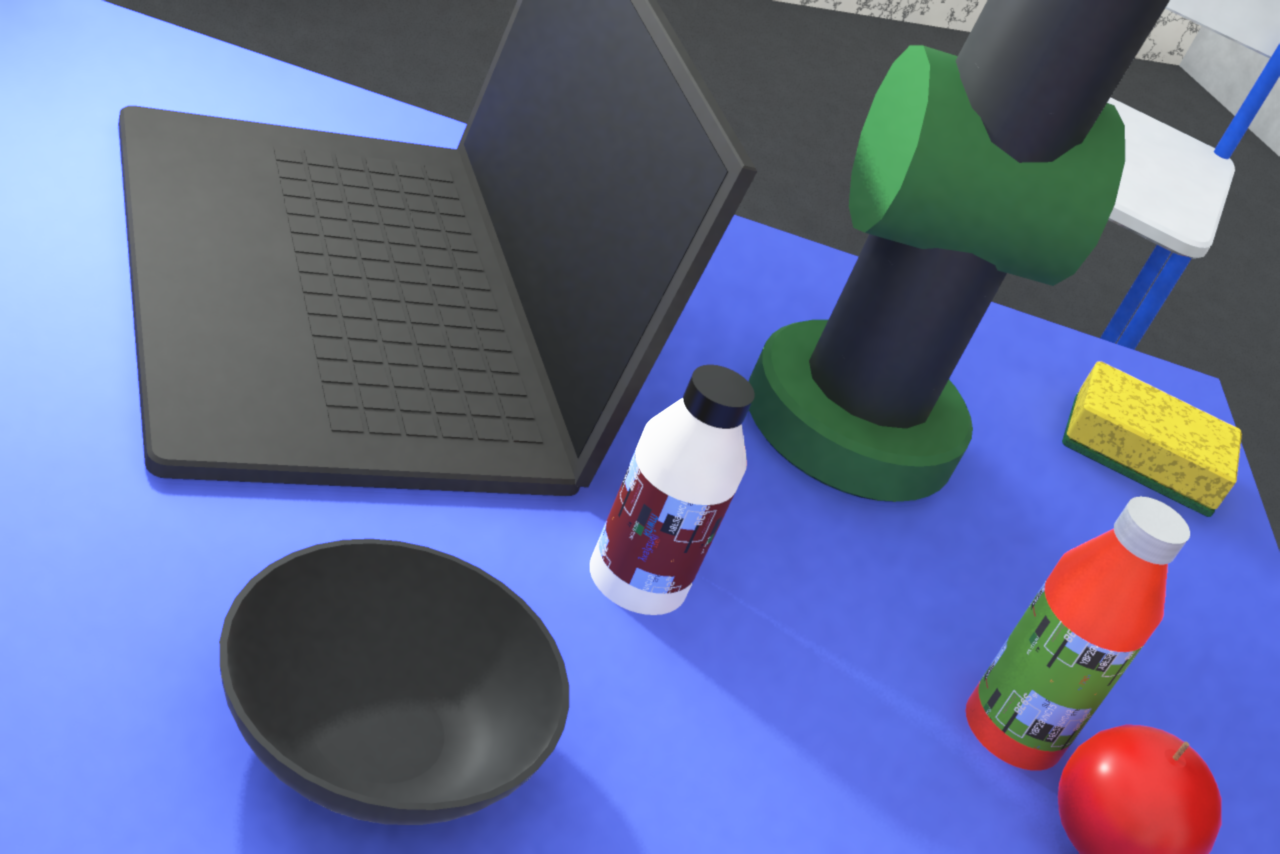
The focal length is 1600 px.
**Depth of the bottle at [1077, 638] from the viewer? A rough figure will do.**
0.73 meters

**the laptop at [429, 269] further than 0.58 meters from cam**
yes

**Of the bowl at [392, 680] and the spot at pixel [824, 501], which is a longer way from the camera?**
the spot at pixel [824, 501]

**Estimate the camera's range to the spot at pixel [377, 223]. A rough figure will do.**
0.94 meters

